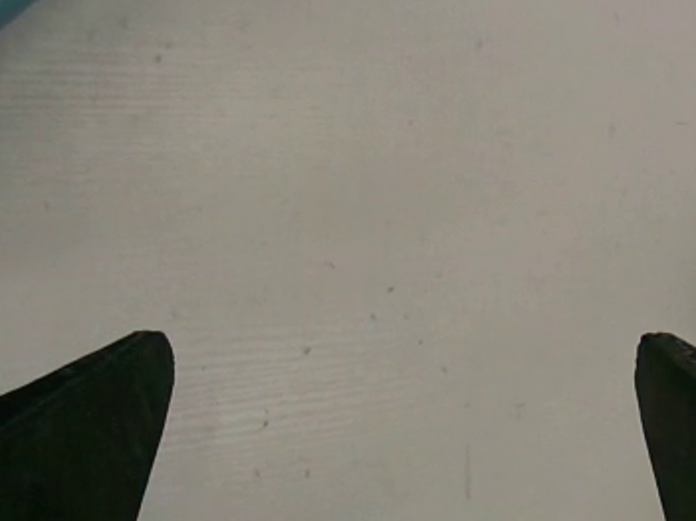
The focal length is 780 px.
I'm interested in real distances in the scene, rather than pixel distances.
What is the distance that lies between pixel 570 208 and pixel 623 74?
0.292 feet

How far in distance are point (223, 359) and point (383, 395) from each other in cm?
8.1

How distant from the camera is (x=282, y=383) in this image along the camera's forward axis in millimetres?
345

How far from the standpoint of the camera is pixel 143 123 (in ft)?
1.030

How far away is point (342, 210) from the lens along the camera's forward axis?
355 mm

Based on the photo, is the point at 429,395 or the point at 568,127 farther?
the point at 568,127

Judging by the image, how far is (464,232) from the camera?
38.7 centimetres

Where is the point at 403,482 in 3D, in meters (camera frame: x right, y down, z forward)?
(0.027, 0.108, 0.376)

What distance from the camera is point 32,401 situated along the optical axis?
110 millimetres

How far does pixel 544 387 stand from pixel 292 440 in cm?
14.8

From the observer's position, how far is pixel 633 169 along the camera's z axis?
0.440 m

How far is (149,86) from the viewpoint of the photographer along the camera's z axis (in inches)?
12.39

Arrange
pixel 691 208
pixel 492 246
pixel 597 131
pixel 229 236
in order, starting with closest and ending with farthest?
pixel 229 236 → pixel 492 246 → pixel 597 131 → pixel 691 208

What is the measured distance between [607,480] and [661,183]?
0.593ft

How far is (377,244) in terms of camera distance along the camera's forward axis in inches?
14.34

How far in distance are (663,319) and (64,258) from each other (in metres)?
0.339

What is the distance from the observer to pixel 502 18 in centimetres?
39.2

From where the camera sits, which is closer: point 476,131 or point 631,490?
point 476,131

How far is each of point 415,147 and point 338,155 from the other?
0.041 meters

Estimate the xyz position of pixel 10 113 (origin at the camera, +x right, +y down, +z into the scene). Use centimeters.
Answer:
(-12.1, -5.3, 29.3)

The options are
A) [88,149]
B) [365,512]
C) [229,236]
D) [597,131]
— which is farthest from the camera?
[597,131]

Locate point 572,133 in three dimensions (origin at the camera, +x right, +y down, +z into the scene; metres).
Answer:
(0.124, -0.070, 0.417)

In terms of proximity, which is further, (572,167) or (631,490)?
(631,490)
